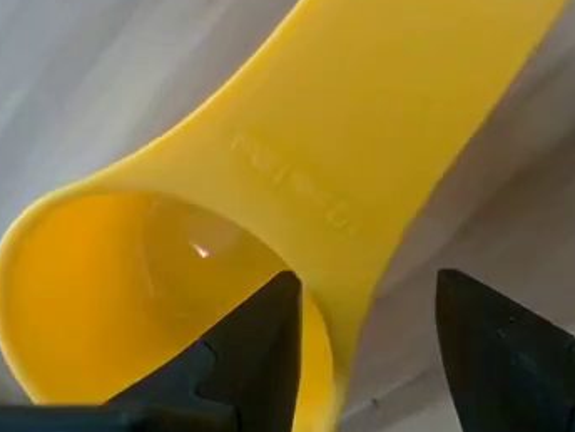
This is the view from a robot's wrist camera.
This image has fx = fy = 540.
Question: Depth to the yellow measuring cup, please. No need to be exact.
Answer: ~0.08 m

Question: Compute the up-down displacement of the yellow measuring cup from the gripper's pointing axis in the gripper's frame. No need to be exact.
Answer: up by 0.03 m

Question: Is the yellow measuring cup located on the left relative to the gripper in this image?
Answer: yep

